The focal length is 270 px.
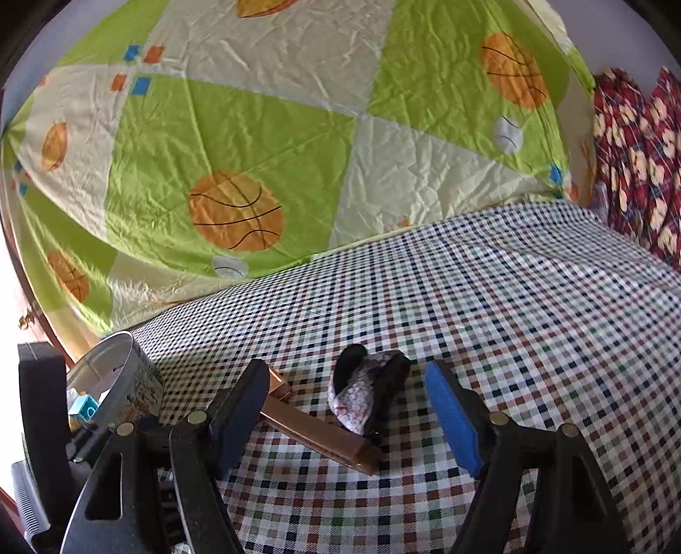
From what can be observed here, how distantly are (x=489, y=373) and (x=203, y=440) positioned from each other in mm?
185

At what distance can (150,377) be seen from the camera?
247mm

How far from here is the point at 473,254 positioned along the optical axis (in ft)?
1.055

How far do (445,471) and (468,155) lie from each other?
436mm

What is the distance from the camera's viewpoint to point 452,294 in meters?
0.267

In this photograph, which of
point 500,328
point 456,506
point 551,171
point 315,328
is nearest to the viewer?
point 456,506

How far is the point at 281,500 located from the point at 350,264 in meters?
0.333

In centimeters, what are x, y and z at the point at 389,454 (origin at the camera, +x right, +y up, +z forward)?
(3.0, -11.1, 14.0)

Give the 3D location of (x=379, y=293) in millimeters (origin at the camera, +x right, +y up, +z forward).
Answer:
(46, -19, 316)

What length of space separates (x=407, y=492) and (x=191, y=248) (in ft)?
1.581

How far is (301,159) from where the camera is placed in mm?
382

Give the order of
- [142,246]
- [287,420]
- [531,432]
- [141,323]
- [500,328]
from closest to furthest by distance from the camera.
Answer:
1. [531,432]
2. [287,420]
3. [500,328]
4. [142,246]
5. [141,323]

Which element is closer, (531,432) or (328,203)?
(531,432)

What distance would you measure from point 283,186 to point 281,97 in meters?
0.144

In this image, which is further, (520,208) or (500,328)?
(520,208)

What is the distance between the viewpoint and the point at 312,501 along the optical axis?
0.400ft

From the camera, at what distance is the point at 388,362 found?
17.8 cm

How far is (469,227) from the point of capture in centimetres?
37.8

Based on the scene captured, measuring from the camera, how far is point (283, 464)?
0.152 meters

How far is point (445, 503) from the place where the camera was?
9.9 cm

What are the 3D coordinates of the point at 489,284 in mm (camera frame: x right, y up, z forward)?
(160, -6, 259)

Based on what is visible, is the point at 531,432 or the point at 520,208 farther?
the point at 520,208

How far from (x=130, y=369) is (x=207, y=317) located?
0.201m
